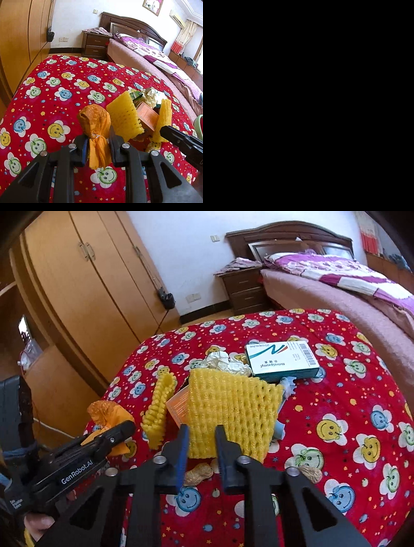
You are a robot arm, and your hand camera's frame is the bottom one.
measured depth of the surface at x=155, y=296 = 124.9 cm
the orange card located at x=178, y=405 distance from the surface at x=222, y=400 = 5.2 cm
distance between the surface at x=255, y=290 and the surface at x=139, y=402 = 164.4 cm
measured depth of the orange card located at x=178, y=405 = 15.9 cm
the surface at x=313, y=357 distance from viewpoint = 16.2 cm
est. distance the surface at x=223, y=255 to the surface at x=313, y=357 = 191.4 cm
viewer distance to the surface at x=223, y=255 = 136.7 cm
the surface at x=188, y=498 observed depth = 12.9 cm
